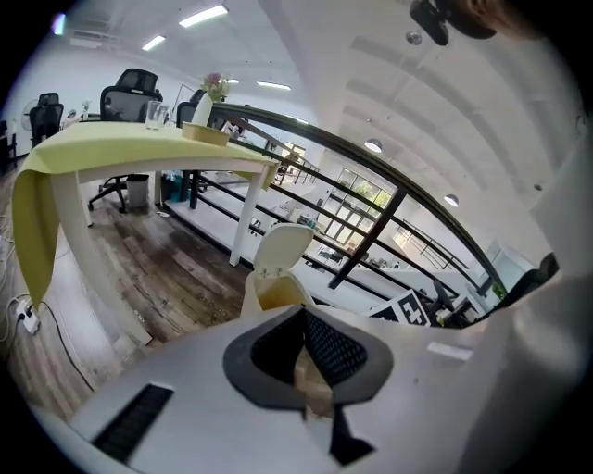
Camera distance of pixel column 324, row 279? Its depth is about 43.8 inches.
Any bin in view? Return a boolean. True
